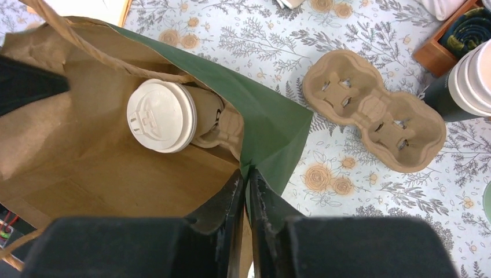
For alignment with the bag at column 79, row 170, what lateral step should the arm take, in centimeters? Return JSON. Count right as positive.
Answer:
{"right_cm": -16.8}
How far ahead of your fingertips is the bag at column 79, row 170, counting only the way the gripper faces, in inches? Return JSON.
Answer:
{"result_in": 2.2}
